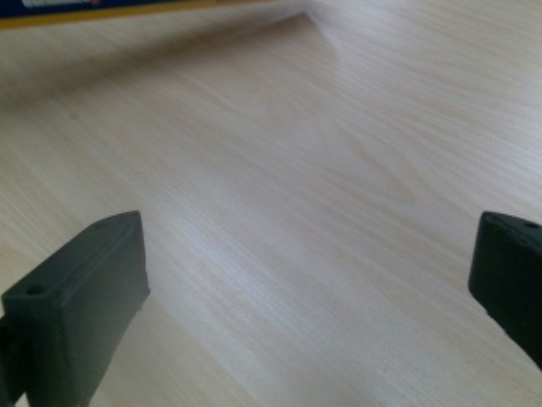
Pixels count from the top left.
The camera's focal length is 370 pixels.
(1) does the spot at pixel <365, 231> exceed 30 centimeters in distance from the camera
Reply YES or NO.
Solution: NO
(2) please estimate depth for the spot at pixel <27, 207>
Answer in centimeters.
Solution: About 20.2 centimeters.
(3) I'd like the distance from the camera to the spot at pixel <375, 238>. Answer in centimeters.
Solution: 19.1 centimeters from the camera.
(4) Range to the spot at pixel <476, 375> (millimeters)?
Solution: 154 millimeters from the camera.
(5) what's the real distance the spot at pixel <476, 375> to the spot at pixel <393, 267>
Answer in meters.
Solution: That's roughly 0.056 meters.
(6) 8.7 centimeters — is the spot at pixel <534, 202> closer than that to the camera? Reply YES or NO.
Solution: NO
